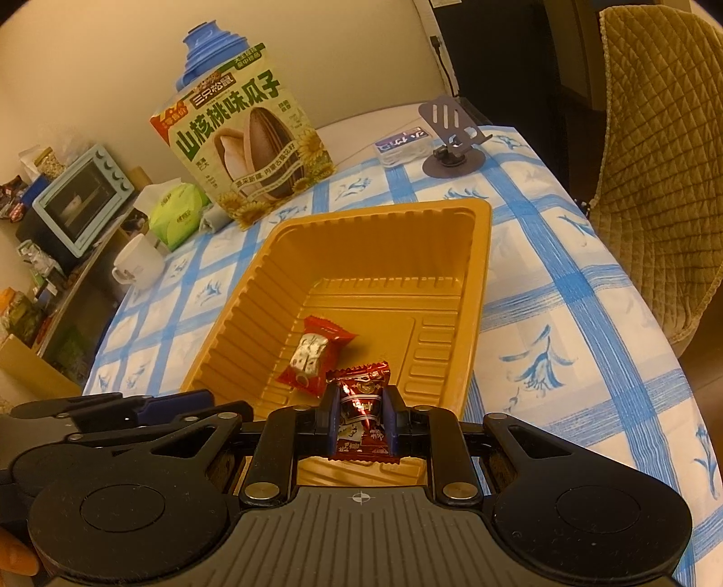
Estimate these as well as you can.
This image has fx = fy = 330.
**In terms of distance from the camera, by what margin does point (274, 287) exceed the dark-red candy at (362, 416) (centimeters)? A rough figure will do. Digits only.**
19

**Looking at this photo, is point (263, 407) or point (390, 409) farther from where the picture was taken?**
point (263, 407)

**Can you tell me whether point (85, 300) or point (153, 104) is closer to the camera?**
point (153, 104)

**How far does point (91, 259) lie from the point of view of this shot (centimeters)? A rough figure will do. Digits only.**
86

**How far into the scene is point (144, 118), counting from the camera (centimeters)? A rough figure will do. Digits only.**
95

